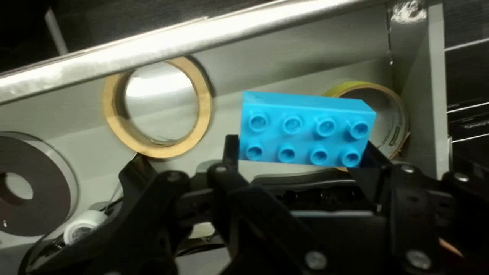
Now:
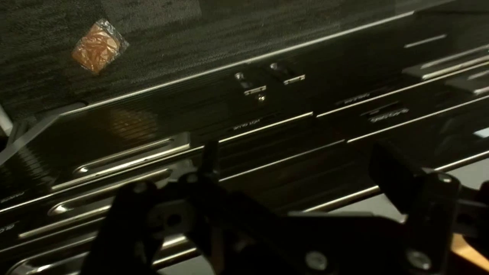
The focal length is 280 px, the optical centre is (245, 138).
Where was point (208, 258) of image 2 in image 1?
on the gripper
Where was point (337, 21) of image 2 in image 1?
hidden
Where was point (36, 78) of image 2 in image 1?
hidden
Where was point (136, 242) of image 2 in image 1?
on the gripper
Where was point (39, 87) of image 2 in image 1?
hidden
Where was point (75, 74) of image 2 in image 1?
hidden
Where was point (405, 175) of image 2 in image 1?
on the gripper
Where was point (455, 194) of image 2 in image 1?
on the gripper
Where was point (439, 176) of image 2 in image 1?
on the gripper
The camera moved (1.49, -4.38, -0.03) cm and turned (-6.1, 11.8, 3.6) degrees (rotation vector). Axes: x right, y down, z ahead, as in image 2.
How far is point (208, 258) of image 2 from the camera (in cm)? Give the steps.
Same point in image 1: it moves with the camera, so can't triangulate
Depth ≈ 10.5 cm
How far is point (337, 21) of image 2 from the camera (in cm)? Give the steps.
Same point in image 1: hidden, so can't triangulate
Depth ≈ 109.5 cm
